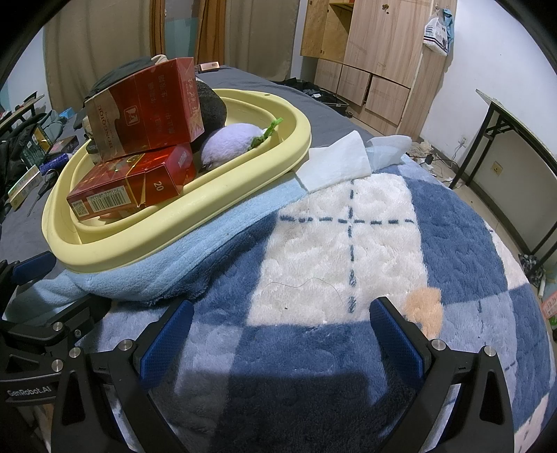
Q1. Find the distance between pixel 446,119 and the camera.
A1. 1.18 m

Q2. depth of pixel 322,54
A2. 1.47 m

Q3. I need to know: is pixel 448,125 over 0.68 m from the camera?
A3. Yes

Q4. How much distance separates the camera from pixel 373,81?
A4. 1.25 m

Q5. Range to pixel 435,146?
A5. 1.40 m

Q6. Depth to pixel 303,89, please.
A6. 1.49 m

